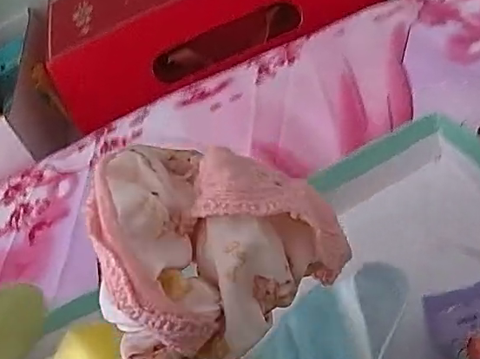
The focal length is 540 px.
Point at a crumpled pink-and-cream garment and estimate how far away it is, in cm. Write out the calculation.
Position in the image: (216, 258)
Edges: (89, 198), (255, 345)
Apparent size = √((255 − 89)² + (345 − 198)²) = 222 px
Physical size ≈ 4.9 cm
Distance = focal length × physical size / apparent size = 540 × 4.9 / 222 = 11.9 cm
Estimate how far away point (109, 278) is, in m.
0.112
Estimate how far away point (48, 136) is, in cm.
53.6
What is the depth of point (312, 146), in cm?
31.9
